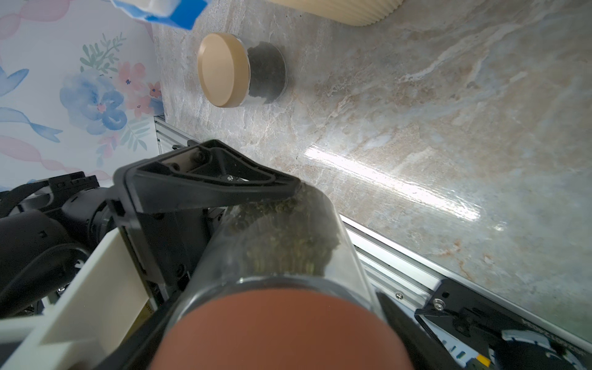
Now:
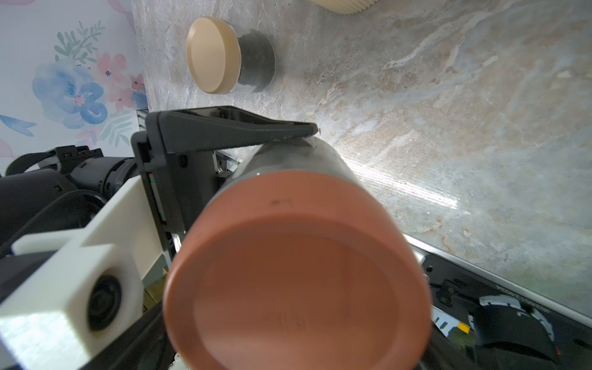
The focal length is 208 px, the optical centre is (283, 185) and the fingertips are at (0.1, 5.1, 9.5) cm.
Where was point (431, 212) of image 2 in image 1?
[449, 234]
